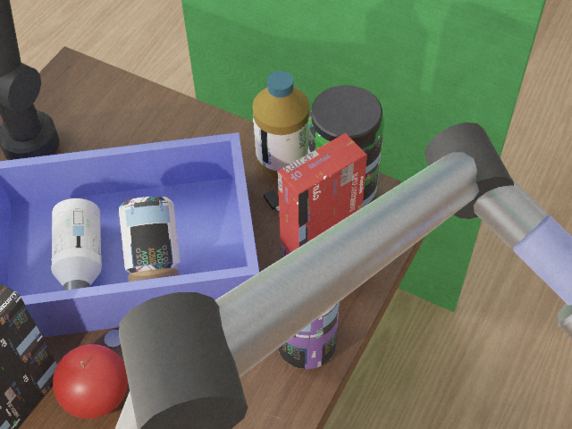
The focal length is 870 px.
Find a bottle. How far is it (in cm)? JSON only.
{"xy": [76, 243], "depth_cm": 98.0}
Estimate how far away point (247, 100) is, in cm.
164.7
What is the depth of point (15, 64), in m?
1.01
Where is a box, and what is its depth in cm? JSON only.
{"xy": [320, 191], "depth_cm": 89.8}
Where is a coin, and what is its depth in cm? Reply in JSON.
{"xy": [113, 339], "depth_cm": 97.3}
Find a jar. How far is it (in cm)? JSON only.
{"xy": [149, 238], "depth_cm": 95.0}
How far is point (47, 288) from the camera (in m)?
1.01
